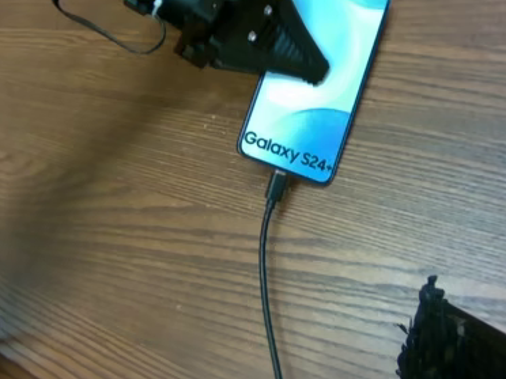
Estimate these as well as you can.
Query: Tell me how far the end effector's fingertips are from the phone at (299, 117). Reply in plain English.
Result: The distance separating the phone at (299, 117) from the fingertips is 248 mm.
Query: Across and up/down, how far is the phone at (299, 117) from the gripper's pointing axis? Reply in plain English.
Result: To center the phone at (299, 117) on the tool axis, the gripper moves 71 mm right and 37 mm down.
